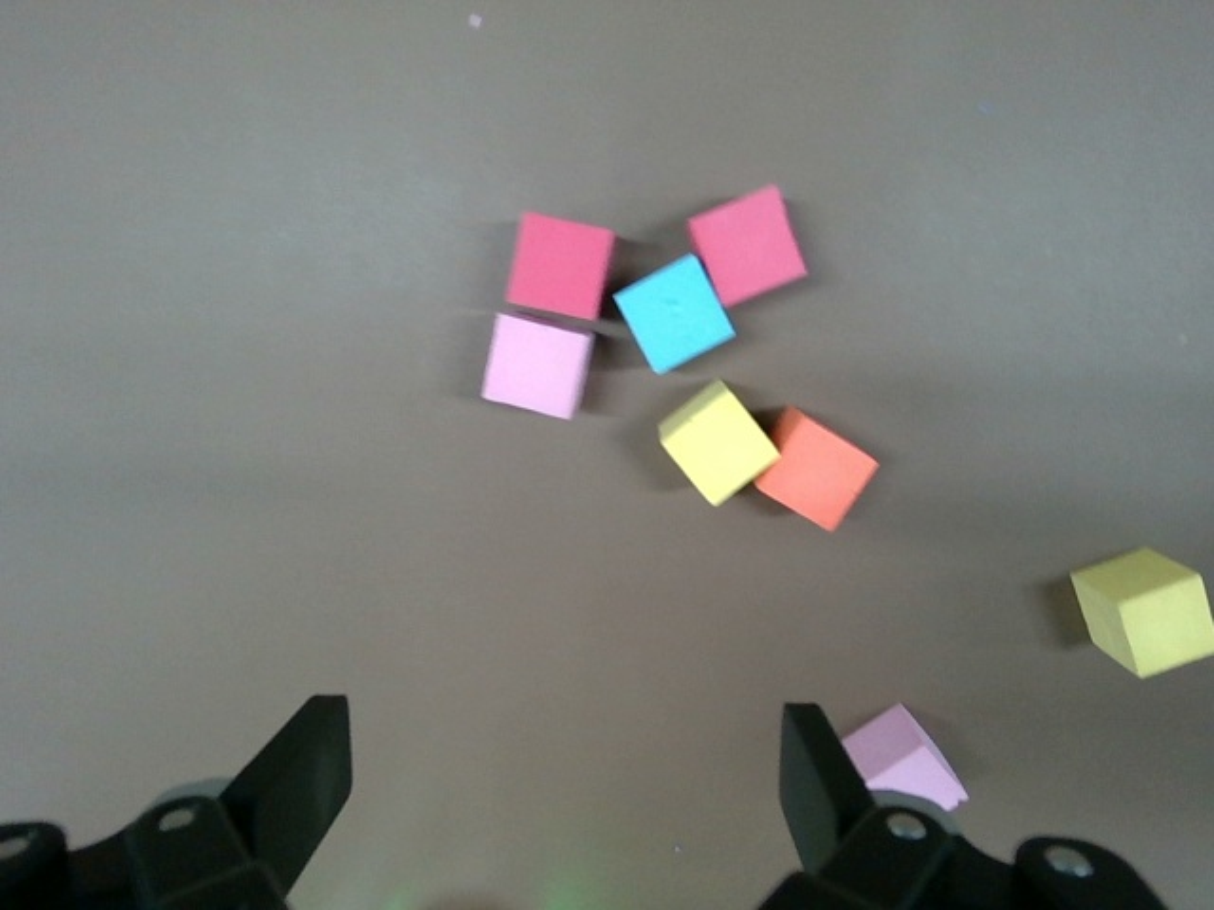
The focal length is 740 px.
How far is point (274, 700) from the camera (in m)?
0.637
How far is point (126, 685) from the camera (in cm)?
63.9
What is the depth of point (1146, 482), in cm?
56.2
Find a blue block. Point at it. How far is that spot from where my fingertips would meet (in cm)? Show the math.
Where the fingertips would meet: at (566, 740), depth: about 16.4 cm
Blue block: at (672, 315), depth: about 48.8 cm
Ahead = object depth - fingertip depth = 48.8 - 16.4 = 32.4 cm
Right of the fingertips: about 5.0 cm
Down from the fingertips: about -16.0 cm
Total distance = sqrt(ahead^2 + right^2 + down^2) = sqrt(32.4^2 + 5.0^2 + (-16.0)^2) = 36.5 cm
